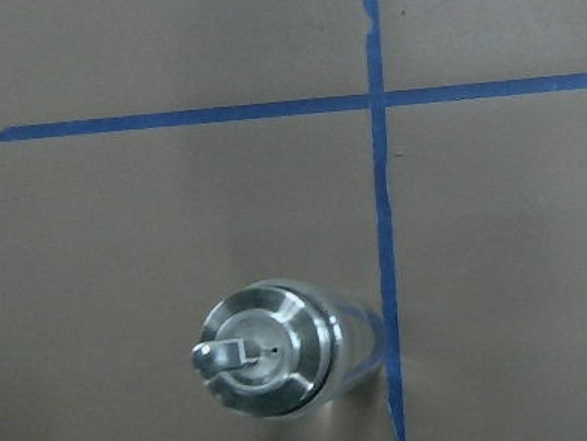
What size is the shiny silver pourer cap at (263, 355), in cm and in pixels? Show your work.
True size ≈ 5.1 cm
Edge pixels: (240, 410), (291, 289)
Size in pixels = √((291 − 240)² + (410 − 289)²) = 131 px
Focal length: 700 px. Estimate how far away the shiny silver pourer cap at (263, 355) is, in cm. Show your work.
Distance from the camera = focal length × true size / size in pixels = 700 × 5.1 / 131 = 27.3 cm
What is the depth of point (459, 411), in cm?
42.5
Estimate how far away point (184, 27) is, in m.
0.472
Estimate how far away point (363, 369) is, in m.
0.375
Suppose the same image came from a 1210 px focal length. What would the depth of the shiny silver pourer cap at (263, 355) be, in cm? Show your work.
Distance from the camera = focal length × true size / size in pixels = 1210 × 5.1 / 131 = 47.1 cm
